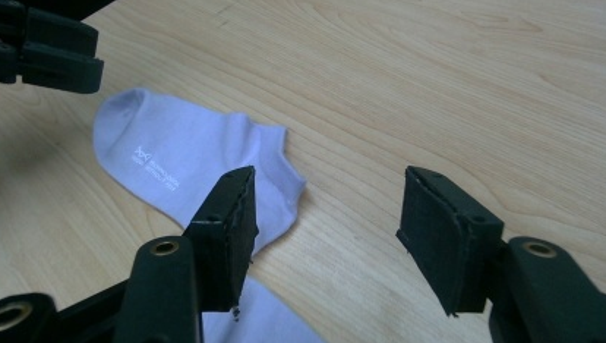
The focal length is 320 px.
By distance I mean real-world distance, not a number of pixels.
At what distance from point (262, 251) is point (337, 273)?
4.2cm

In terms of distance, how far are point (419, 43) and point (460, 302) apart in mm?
224

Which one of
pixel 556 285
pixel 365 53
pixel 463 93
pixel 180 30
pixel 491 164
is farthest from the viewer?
pixel 180 30

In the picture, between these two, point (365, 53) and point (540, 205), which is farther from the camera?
point (365, 53)

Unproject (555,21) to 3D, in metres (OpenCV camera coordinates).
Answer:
(0.191, -0.113, 0.239)

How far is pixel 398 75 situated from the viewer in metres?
0.23

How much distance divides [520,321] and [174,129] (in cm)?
22.1

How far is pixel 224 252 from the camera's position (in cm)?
7.1

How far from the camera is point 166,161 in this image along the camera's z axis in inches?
8.40

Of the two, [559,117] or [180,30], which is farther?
[180,30]

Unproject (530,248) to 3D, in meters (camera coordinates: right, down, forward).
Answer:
(0.049, 0.016, 0.068)

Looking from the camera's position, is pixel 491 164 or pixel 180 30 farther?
pixel 180 30

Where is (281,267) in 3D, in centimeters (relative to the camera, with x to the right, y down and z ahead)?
(-1.1, 5.0, 16.6)

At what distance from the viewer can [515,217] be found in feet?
0.53

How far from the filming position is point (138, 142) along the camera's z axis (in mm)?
220

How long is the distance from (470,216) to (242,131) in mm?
162

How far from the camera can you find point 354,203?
18.0cm

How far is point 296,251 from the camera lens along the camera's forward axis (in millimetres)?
170

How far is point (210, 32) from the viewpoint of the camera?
0.30m

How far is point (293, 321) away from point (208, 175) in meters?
0.10

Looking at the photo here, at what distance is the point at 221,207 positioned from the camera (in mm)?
77

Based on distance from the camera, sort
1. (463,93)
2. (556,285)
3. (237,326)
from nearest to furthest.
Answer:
1. (556,285)
2. (237,326)
3. (463,93)

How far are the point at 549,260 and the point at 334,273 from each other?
108mm
